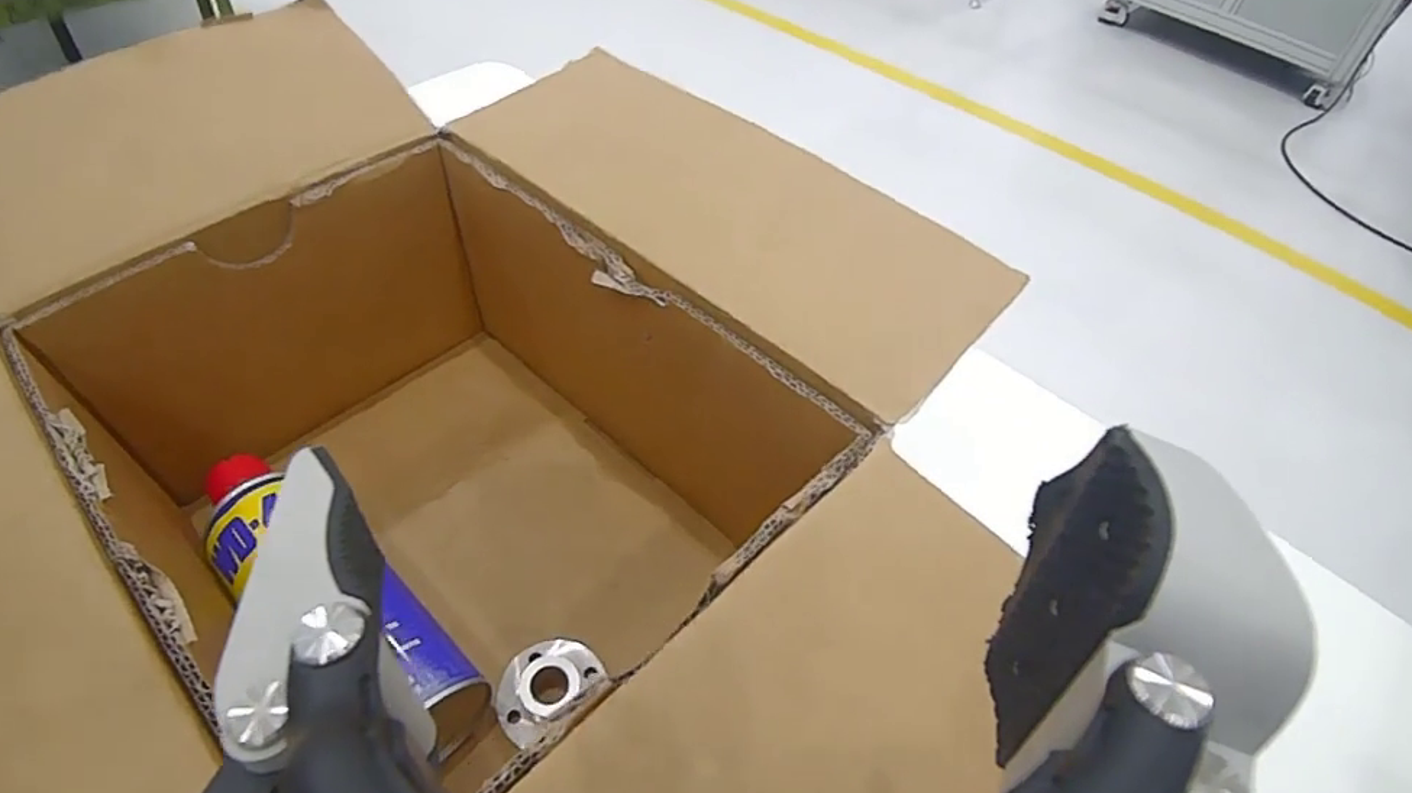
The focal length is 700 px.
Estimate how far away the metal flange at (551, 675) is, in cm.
32.3
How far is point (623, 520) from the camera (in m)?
0.407
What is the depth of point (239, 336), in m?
0.359
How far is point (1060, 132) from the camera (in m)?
2.157
